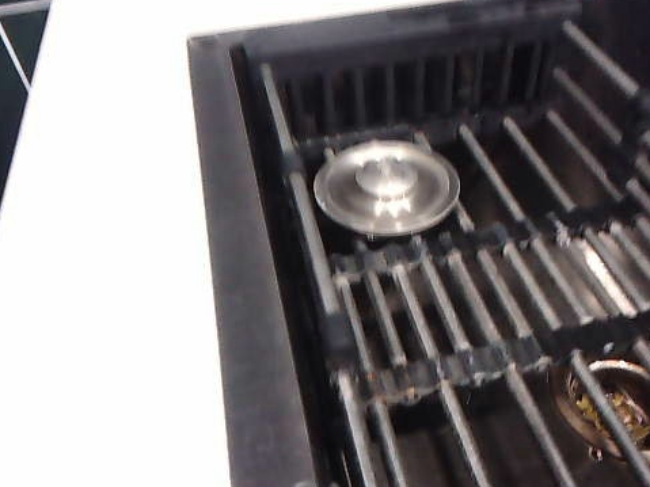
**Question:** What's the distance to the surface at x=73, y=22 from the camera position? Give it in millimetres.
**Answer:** 429

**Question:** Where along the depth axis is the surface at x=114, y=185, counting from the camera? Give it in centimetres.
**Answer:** 29.2

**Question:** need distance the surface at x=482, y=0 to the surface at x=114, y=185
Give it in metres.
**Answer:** 0.262

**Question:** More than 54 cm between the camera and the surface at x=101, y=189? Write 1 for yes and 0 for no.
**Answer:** 0

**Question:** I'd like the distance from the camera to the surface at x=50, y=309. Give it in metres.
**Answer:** 0.237

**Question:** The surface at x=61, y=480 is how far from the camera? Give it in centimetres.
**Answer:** 18.6

